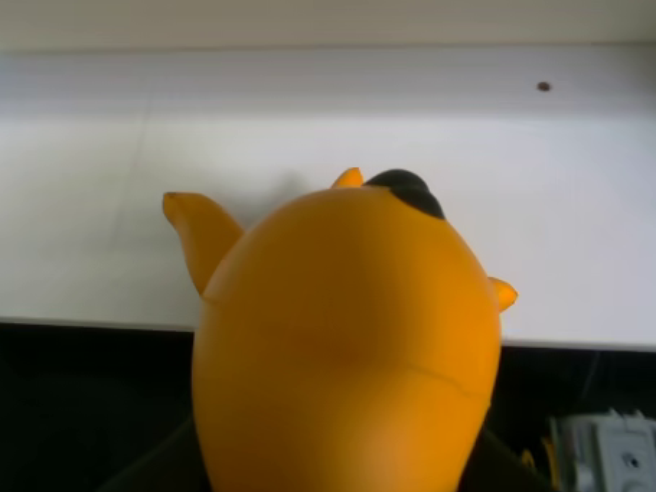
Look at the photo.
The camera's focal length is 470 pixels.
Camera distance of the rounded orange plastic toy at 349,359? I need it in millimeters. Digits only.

61

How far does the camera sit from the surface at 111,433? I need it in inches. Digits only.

11.6

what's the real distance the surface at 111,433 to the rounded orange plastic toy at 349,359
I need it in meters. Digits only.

0.293

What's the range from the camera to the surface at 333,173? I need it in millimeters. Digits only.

262

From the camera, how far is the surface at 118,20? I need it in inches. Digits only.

11.5

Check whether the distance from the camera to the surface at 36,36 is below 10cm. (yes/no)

No.

